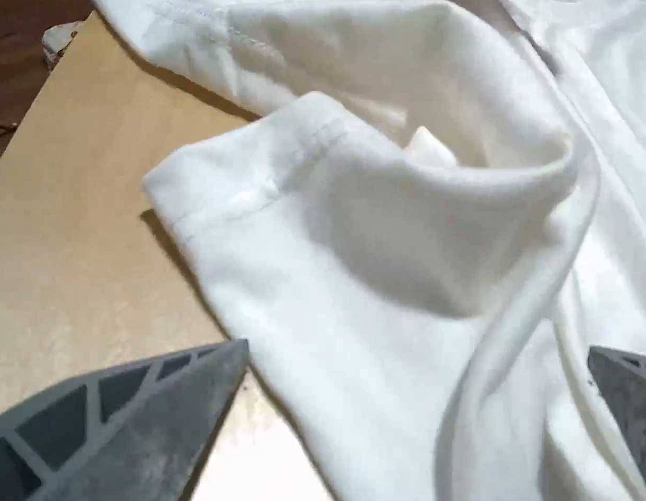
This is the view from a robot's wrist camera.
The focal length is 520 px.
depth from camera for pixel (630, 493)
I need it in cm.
12.3 cm

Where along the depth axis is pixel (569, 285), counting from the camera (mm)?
160 mm

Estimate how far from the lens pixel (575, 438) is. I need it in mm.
132 mm

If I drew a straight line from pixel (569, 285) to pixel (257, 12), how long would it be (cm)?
14.1 cm

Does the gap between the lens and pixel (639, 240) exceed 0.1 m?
Yes

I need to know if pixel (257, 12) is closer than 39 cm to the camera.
Yes

